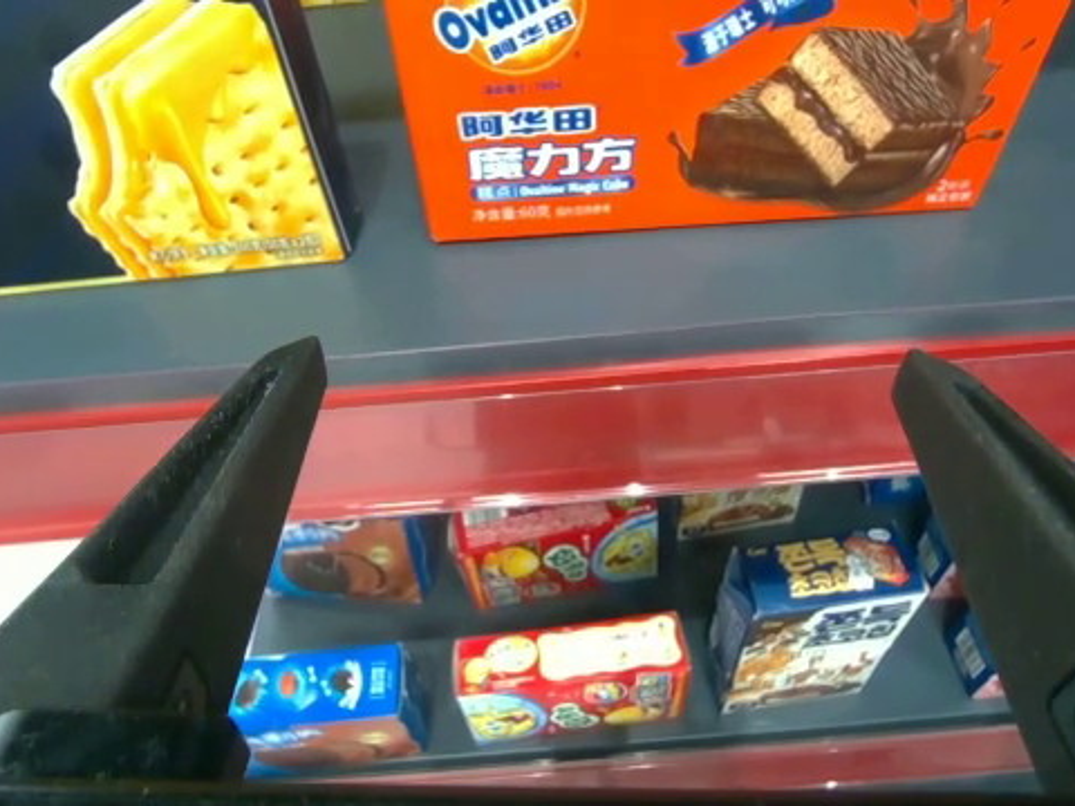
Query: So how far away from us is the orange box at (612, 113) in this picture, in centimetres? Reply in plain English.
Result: Along the camera's viewing axis, the orange box at (612, 113) is 20.0 centimetres out.
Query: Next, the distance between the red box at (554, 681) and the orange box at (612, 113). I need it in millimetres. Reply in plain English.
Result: A string stretched from the red box at (554, 681) to the orange box at (612, 113) would measure 339 millimetres.
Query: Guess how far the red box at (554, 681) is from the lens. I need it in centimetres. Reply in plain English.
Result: The estimated depth of the red box at (554, 681) from the camera is 43.7 centimetres.
